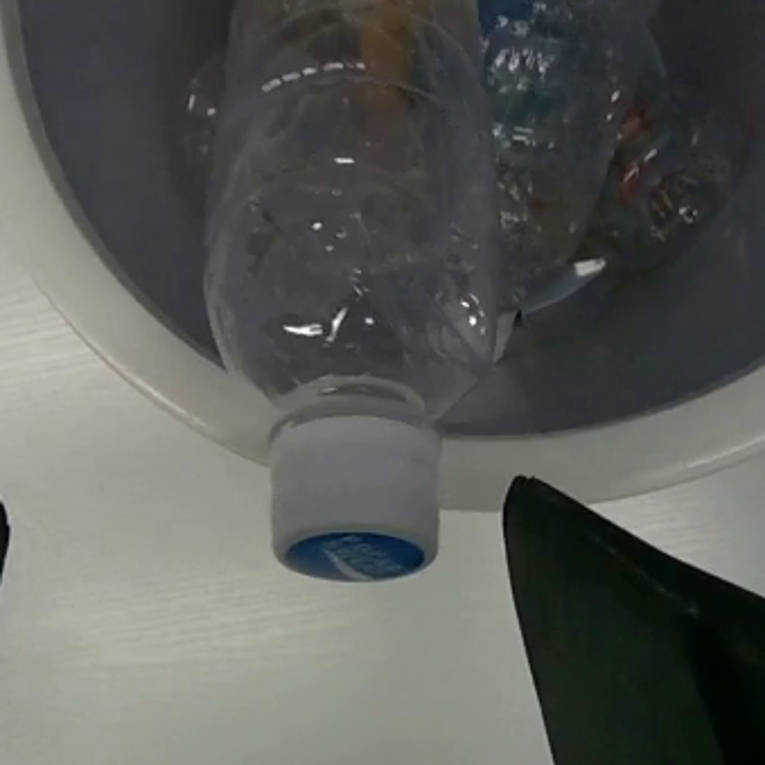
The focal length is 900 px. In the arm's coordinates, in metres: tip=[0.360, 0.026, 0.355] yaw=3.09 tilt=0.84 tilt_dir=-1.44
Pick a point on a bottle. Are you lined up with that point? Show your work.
Bottle: at (407, 323)
Where the gripper would land if lowered vertically: (407, 386)
Gap right in the image ≈ 0.025 m
Gap up in the image ≈ 0.028 m
Image right, in the arm's axes = (cos(yaw), sin(yaw)) = (cos(3.09), sin(3.09)) = (-0.999, 0.052)
Image up, in the arm's axes = (-sin(yaw), cos(yaw)) = (-0.052, -0.999)
Move = gap right × image right + gap up × image up = 0.025 × (-0.999, 0.052) + 0.028 × (-0.052, -0.999) = (-0.026, -0.027) m
Target = tip + move = (0.360, 0.026) + (-0.026, -0.027) = (0.334, -0.001) m
Distance to move = √((-0.026)² + (-0.027)²) = 0.037 m
Lined up (within 0.02 m)? 0.037 ≥ 0.02, so no
